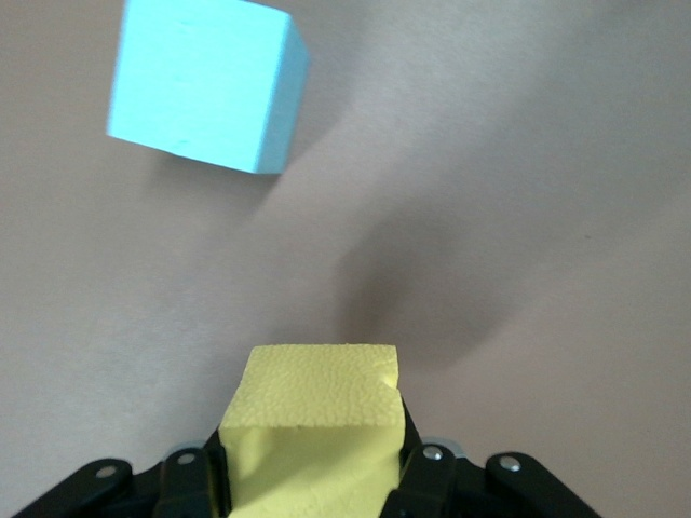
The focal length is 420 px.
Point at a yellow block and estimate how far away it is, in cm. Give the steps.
Position in the image: (313, 428)
Edges: (219, 431), (404, 431)
Size in pixels = 404 - 219 = 185 px
Actual size ≈ 5.4 cm
Depth = focal length · actual size / size in pixels = 420 · 5.4 / 185 = 12.3 cm
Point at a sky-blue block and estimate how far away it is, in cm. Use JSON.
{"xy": [212, 70], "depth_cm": 15.4}
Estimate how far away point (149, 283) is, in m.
0.235
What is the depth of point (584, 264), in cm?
22.3
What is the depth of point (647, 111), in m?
0.207
